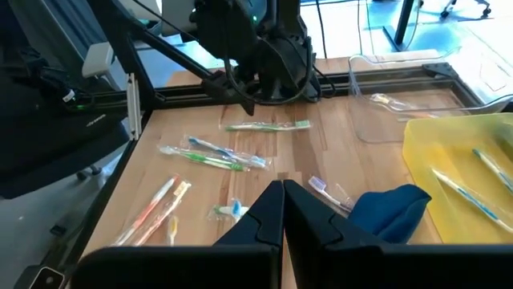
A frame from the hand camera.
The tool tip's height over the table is 29 centimeters.
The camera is 39 centimeters above the table.
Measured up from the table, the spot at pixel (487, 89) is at 5 centimeters.
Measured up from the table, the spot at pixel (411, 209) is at 5 centimeters.
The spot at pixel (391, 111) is 0 centimeters above the table.
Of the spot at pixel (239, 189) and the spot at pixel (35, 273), the spot at pixel (239, 189) is lower.
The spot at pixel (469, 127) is 4 centimeters above the table.
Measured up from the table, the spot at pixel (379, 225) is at 4 centimeters.
